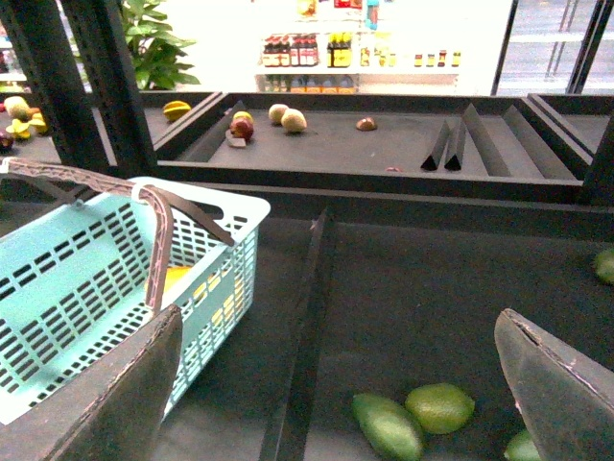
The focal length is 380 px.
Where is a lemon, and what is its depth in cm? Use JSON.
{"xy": [442, 408], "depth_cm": 45.3}
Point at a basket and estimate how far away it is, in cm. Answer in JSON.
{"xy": [75, 268], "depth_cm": 56.4}
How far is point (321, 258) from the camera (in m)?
0.70
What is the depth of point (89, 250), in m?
0.58
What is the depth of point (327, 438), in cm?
46.5
